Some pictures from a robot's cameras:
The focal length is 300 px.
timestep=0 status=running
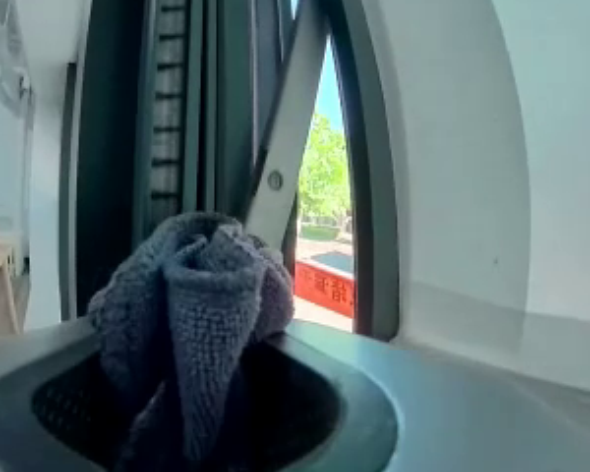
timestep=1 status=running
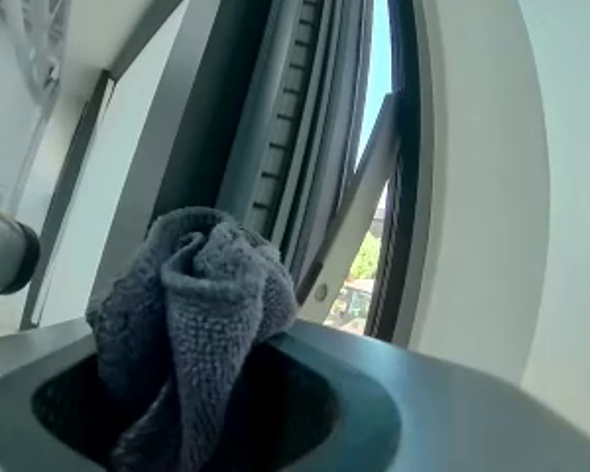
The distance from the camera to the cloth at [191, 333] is 7 cm.
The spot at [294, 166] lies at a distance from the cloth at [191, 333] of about 10 cm.
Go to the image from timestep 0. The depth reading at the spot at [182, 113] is 12 cm.
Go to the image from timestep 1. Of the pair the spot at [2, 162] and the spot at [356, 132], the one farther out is the spot at [2, 162].
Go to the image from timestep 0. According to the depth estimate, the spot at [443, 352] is 23 cm from the camera.
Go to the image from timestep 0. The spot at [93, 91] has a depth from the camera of 11 cm.
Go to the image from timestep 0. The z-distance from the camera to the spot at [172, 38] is 11 cm.
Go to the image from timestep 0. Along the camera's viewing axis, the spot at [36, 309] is 214 cm out.
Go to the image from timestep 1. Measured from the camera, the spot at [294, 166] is 14 cm away.
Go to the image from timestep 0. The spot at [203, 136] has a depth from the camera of 12 cm.
